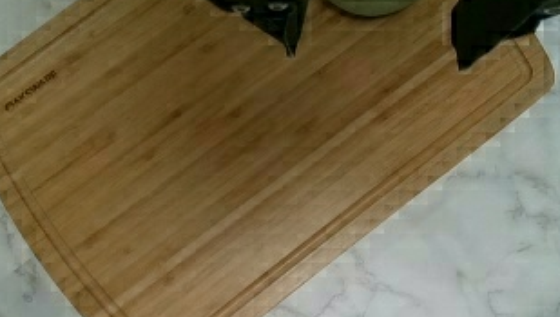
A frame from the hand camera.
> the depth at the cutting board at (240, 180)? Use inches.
17.4 in
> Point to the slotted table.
not in this picture
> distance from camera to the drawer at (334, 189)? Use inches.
drawer not visible
